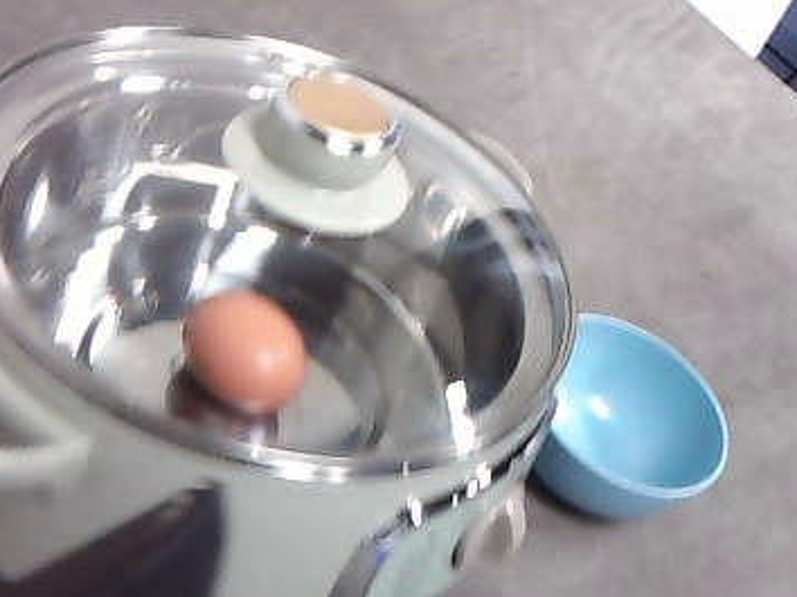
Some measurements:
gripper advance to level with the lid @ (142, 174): 313 mm
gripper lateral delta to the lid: Left: 168 mm
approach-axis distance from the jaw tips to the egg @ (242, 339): 263 mm
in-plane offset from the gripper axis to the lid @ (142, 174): Left: 168 mm; down: 31 mm
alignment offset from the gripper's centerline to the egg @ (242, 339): Left: 118 mm; down: 86 mm
